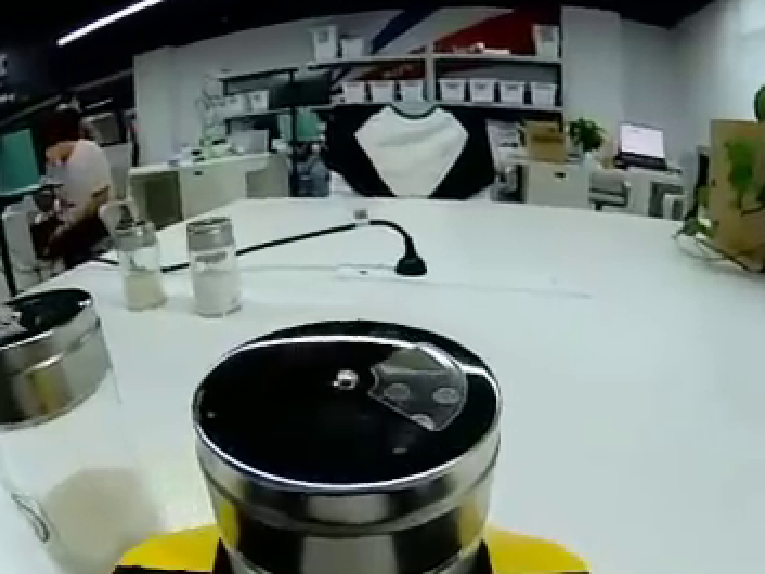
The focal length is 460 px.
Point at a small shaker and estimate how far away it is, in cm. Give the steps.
Position in the image: (215, 274)
Edges: (208, 217), (220, 314)
Size in pixels = √((220 - 208)² + (314 - 217)²) = 98 px
True size ≈ 9.1 cm
Depth = focal length × true size / size in pixels = 460 × 9.1 / 98 = 42.7 cm
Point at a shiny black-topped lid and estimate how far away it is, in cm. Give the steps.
Position in the image: (336, 403)
Edges: (195, 422), (494, 385)
Size in pixels = √((494 - 195)² + (422 - 385)²) = 301 px
True size ≈ 5.2 cm
Depth = focal length × true size / size in pixels = 460 × 5.2 / 301 = 7.9 cm
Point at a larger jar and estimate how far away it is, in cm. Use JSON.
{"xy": [33, 364], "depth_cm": 10.2}
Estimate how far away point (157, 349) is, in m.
0.364
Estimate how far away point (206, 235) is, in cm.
39.3
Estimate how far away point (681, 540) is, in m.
0.156
